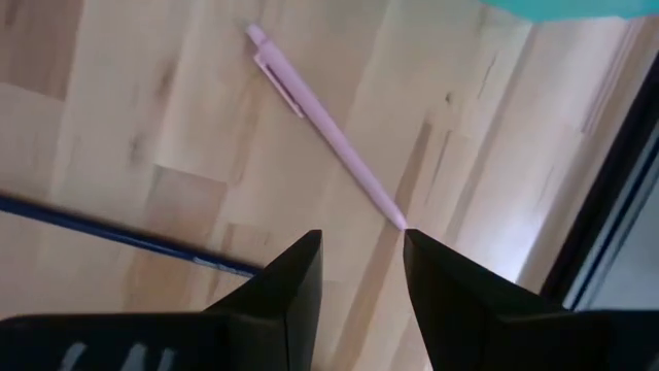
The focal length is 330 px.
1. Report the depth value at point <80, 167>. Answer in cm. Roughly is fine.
approximately 17 centimeters
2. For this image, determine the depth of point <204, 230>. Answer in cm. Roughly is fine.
approximately 19 centimeters
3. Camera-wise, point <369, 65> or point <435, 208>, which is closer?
point <369, 65>
